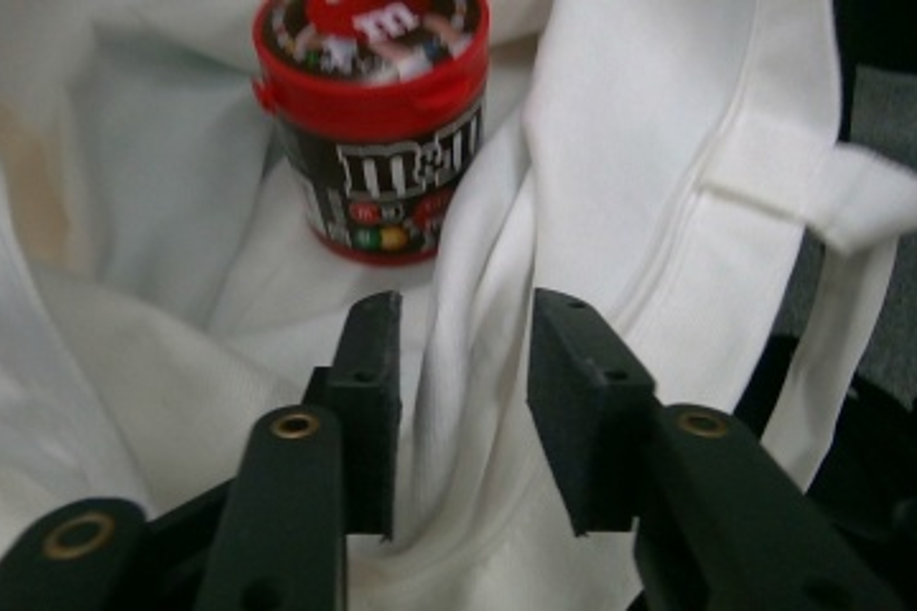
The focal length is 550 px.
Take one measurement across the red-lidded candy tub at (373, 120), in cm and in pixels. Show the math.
Actual span: about 5.6 cm
Edges: (281, 132), (480, 132)
Span in the image = 480 - 281 = 199 px
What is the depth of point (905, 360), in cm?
85.4
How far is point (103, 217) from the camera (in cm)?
17.0
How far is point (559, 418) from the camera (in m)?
0.085
